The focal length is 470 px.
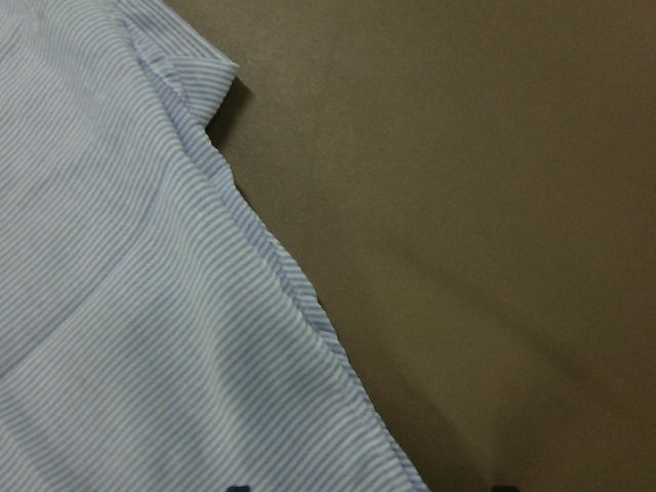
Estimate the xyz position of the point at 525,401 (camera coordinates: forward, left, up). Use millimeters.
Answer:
(153, -63, -51)

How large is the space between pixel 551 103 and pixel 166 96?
0.490 feet

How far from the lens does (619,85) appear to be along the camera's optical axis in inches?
6.80

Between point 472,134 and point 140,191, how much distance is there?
127mm

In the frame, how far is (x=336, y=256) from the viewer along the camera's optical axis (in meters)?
0.173

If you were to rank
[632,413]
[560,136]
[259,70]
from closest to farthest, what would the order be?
1. [632,413]
2. [560,136]
3. [259,70]

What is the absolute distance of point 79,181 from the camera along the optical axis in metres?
0.189

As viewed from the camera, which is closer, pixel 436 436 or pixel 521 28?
pixel 436 436

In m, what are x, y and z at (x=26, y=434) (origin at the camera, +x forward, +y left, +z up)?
(0.165, 0.106, -0.066)

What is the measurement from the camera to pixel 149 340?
16.6 cm

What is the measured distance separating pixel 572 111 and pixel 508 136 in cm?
2.5

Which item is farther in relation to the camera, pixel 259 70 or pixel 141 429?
pixel 259 70

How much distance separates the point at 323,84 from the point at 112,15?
102 mm

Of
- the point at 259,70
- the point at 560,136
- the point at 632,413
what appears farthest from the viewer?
the point at 259,70

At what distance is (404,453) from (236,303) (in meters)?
0.075

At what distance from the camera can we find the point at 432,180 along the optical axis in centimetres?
17.4

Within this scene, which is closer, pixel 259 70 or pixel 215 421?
pixel 215 421

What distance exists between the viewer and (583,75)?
0.576 ft

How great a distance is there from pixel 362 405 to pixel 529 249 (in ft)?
0.256

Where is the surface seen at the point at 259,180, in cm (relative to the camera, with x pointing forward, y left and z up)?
(18.4, 2.7, 2.5)

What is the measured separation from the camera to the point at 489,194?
170 mm

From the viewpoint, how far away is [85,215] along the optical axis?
18.5cm

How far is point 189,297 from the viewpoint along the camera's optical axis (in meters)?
0.168
